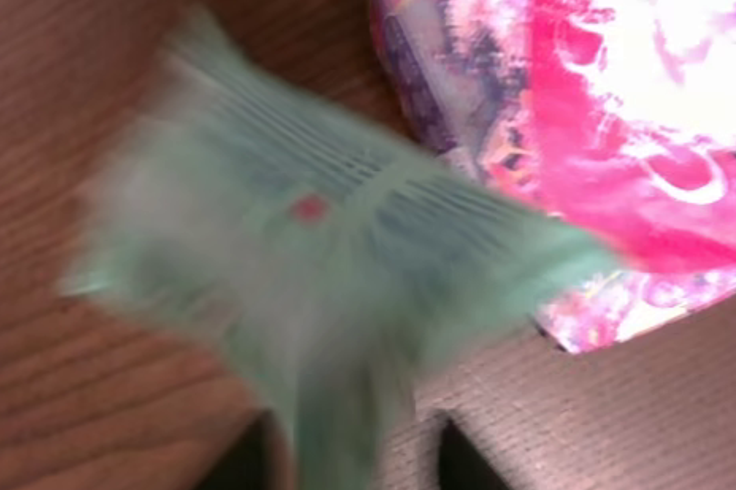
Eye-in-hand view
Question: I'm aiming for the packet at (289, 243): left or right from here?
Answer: Left

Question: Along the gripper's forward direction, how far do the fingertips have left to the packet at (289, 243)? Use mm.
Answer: About 83 mm

